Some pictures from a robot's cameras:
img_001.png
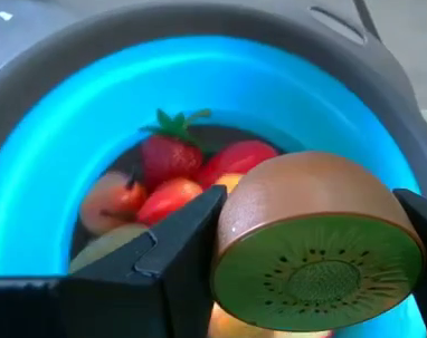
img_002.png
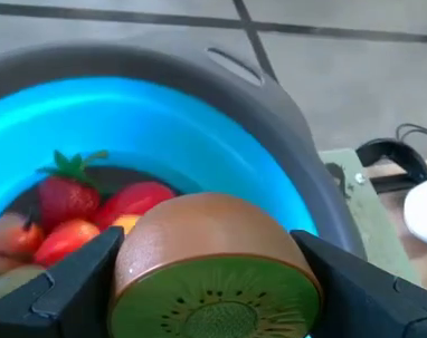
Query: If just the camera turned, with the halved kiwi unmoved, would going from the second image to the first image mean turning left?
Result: yes
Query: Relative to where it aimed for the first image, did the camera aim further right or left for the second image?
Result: right
